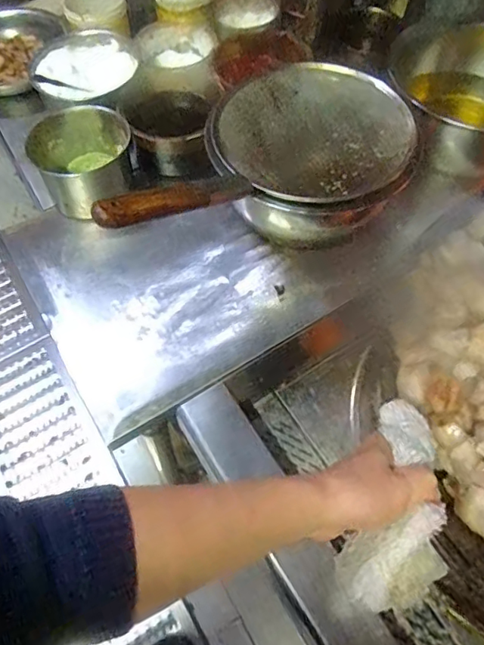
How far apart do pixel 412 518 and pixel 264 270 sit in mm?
420

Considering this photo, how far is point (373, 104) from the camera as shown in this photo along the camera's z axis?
2.514 ft

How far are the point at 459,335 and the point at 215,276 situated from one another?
35.2cm

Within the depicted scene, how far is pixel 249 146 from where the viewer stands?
72.9 centimetres

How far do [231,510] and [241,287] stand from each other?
0.412 meters

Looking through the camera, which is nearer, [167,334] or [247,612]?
[167,334]

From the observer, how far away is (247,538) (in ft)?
1.361

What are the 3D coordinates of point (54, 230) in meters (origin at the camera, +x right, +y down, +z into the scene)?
(-0.302, -0.148, 0.819)

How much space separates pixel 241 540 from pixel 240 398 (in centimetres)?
30.6

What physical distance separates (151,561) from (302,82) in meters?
0.679

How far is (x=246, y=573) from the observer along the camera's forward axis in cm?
127.4

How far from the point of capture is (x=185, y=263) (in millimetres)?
786

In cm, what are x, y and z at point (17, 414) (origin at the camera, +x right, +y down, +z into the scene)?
(-62.4, 25.2, 146.9)

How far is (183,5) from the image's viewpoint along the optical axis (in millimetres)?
947

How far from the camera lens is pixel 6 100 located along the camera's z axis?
0.972m

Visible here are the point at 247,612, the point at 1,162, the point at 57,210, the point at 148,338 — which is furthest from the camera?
the point at 1,162

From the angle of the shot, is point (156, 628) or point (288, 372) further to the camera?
point (156, 628)

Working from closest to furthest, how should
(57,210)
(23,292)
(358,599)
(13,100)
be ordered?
(358,599) < (57,210) < (13,100) < (23,292)

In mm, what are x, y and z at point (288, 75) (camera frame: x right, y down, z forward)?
(72, -380, 781)

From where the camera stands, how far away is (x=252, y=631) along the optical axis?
4.052ft

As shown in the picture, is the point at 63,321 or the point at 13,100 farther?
the point at 13,100

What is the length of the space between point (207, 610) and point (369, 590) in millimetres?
927

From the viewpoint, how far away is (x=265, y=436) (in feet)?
2.363
